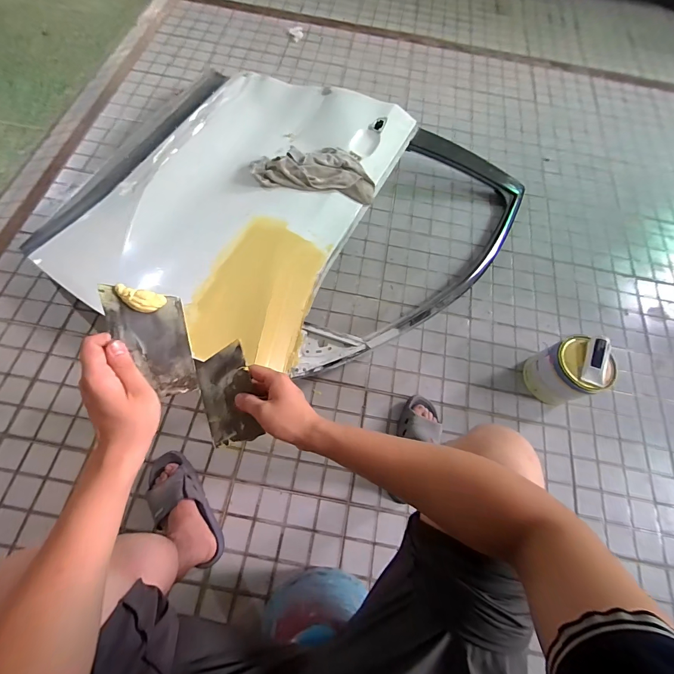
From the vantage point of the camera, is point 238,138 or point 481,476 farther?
point 238,138

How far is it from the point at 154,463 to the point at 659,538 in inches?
59.11

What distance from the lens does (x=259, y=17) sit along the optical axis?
1791 mm

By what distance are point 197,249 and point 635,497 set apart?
152.2 cm

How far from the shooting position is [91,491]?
1.087ft

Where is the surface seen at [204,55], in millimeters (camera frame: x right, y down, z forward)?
(-649, -1385, 1650)

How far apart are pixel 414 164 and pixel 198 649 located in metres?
1.575

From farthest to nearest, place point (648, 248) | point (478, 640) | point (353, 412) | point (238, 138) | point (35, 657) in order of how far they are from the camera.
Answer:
point (648, 248) > point (238, 138) > point (353, 412) > point (478, 640) > point (35, 657)

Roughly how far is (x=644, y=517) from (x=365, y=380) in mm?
957

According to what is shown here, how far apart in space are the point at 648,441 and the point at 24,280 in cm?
209.8

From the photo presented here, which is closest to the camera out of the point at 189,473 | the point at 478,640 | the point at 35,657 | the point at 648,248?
the point at 35,657

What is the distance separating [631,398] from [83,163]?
216.3 cm

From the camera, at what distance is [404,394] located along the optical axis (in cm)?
99.8

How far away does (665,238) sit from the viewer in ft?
4.423

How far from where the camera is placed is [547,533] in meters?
0.316

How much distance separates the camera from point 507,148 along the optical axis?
4.920 feet

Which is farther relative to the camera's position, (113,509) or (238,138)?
(238,138)

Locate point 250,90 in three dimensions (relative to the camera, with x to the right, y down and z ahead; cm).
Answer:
(-33.5, -95.6, 130.4)

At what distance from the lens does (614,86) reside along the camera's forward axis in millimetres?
1858

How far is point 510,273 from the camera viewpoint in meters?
1.252

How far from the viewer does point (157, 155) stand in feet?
3.960

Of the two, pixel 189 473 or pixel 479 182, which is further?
pixel 479 182

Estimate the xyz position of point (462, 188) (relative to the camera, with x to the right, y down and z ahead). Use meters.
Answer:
(0.507, -0.599, 1.356)
